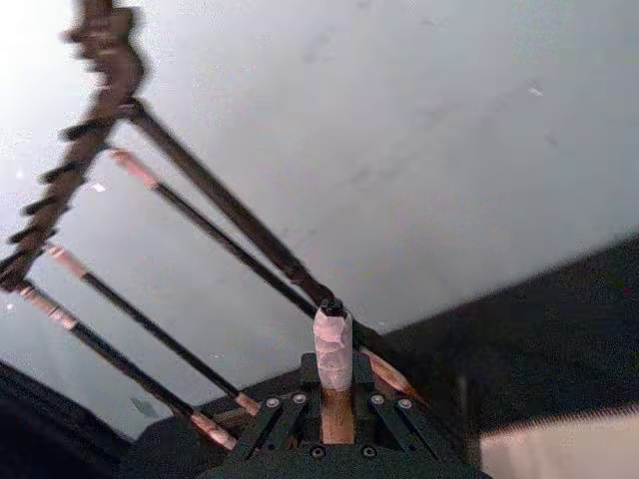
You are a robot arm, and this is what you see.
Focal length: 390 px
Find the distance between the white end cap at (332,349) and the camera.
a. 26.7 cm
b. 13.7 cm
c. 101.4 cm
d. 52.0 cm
b

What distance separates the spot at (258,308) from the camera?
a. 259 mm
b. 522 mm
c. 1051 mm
b

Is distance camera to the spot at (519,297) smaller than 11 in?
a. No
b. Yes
a

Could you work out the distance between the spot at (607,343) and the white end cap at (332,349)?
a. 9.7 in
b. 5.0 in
a

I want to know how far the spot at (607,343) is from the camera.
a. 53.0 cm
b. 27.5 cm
b

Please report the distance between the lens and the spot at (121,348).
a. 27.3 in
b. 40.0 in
a

